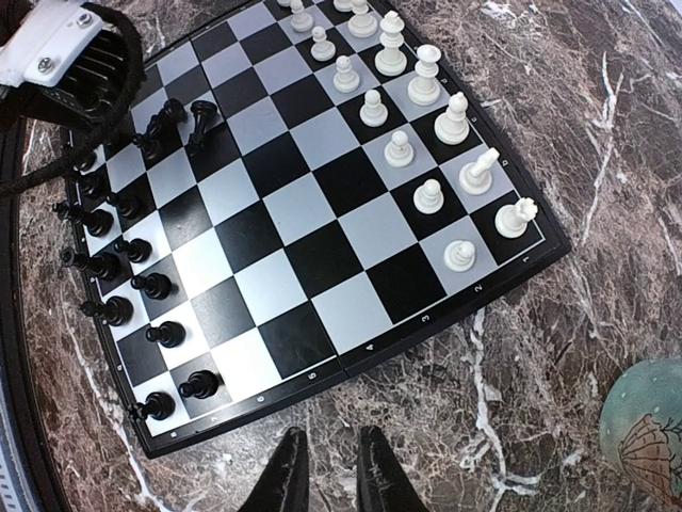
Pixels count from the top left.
front-most of point 82,73, point 222,336 ... Point 82,73
point 437,444 distance to camera ... 181 millimeters
distance camera to point 553,34 ... 213 millimeters
point 312,89 distance from viewpoint ... 211 millimeters
point 459,459 range from camera ... 177 millimeters
point 338,94 distance from viewpoint ... 208 millimeters
